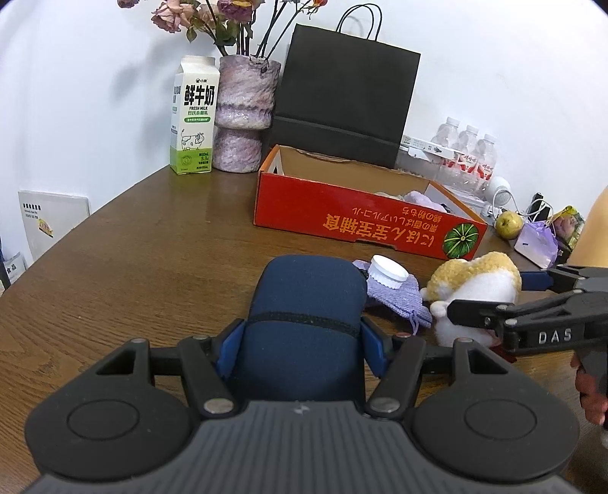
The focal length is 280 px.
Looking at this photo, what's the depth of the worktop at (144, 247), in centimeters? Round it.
About 27 centimeters.

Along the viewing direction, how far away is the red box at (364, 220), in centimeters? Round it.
About 35 centimeters.

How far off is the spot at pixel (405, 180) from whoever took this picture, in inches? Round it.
About 21 inches.

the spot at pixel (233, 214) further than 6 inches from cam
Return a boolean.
True

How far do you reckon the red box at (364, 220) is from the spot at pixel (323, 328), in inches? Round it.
About 9 inches.

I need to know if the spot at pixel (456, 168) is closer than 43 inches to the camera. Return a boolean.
True

